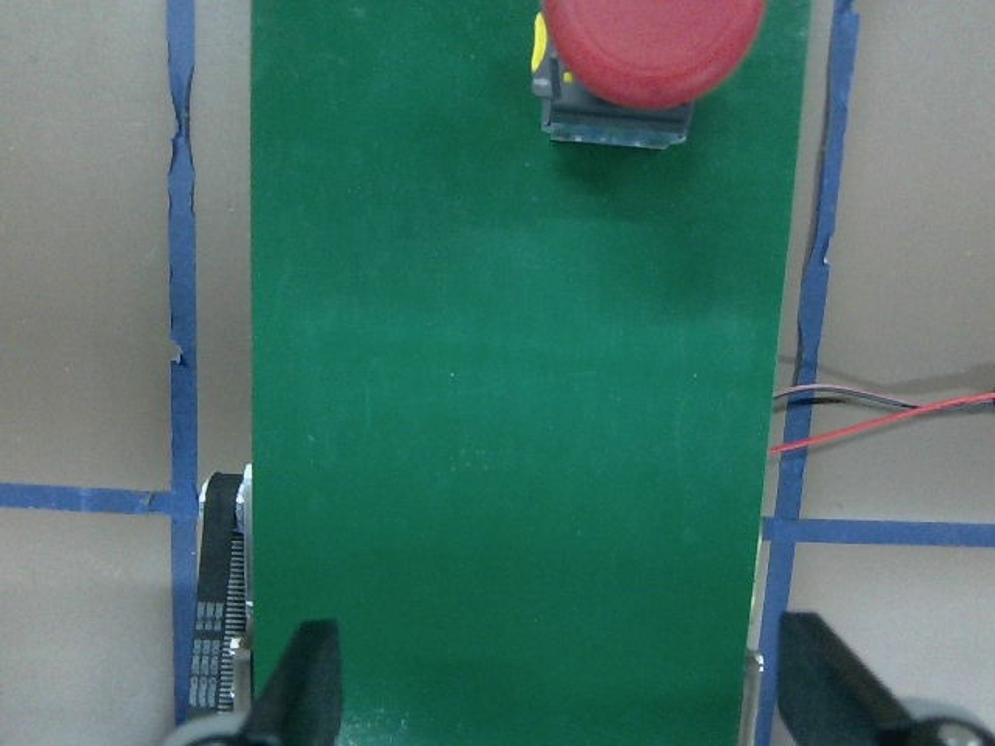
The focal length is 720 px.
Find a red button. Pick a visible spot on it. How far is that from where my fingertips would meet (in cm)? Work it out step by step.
Where the fingertips would meet: at (553, 633), depth ~ 16.0 cm
Red button: at (641, 53), depth ~ 14.1 cm
Forward = object depth - fingertip depth = 14.1 - 16.0 = -1.9 cm
Right of the fingertips ~ 1.6 cm
Down from the fingertips ~ -12.0 cm
Straight-line distance = sqrt(forward**2 + right**2 + down**2) = sqrt((-1.9)**2 + 1.6**2 + (-12.0)**2) = 12.3 cm
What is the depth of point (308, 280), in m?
0.20
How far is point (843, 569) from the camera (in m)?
0.29
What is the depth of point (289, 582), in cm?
21.1
